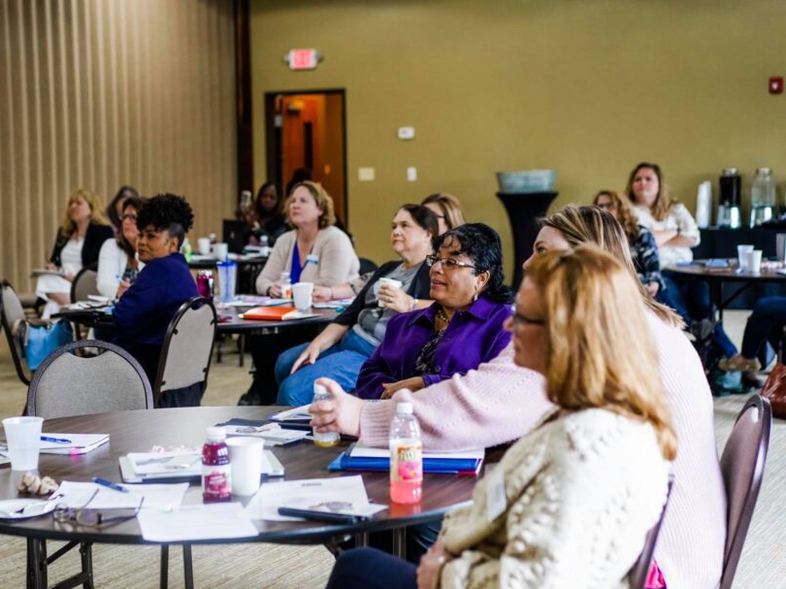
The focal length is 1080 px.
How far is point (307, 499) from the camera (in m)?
2.031
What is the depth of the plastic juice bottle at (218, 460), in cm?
203.3
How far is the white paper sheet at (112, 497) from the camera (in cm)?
206.2
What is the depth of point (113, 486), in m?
2.133
